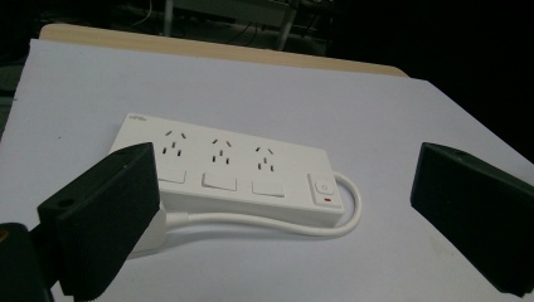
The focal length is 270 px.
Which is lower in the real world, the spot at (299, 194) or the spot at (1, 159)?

The spot at (1, 159)

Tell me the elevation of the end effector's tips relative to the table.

13.8 centimeters

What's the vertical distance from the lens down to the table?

21.0 centimeters

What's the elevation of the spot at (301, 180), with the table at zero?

2.4 centimeters

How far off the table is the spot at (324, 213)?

2.0 centimeters

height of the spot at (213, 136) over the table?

2.3 centimeters

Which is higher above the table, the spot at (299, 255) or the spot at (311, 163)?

The spot at (311, 163)

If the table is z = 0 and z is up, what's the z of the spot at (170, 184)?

2.4 centimeters

